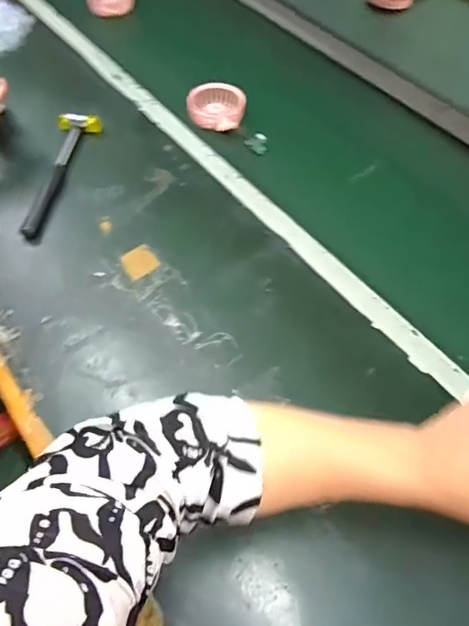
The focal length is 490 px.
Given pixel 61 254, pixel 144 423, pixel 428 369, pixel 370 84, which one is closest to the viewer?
pixel 144 423

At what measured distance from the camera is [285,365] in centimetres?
61.2

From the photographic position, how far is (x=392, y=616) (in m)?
0.490

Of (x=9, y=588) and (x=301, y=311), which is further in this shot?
(x=301, y=311)

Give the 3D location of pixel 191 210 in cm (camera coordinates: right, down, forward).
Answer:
(-6.1, -14.1, 68.6)

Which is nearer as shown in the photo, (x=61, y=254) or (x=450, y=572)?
(x=450, y=572)

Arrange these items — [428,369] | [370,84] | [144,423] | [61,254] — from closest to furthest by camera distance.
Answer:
[144,423]
[428,369]
[61,254]
[370,84]

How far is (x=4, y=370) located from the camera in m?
0.554

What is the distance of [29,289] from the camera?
2.039 ft

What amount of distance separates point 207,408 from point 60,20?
2.994 feet

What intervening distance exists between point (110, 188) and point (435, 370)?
0.493 m

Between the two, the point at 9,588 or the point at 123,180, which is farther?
the point at 123,180

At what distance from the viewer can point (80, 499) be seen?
0.246 meters

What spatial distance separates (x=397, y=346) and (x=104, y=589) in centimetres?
45.4

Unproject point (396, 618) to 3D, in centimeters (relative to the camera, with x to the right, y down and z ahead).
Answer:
(16.0, 30.4, 48.7)

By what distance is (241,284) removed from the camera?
0.627 metres

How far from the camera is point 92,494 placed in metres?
0.253

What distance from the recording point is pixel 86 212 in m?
0.682

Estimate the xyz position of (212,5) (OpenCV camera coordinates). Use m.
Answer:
(-0.050, -0.643, 1.057)

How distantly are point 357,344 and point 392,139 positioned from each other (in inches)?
15.41

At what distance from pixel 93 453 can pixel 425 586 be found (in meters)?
0.393

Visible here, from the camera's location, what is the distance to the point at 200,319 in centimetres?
60.4

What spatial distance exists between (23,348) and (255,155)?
452mm
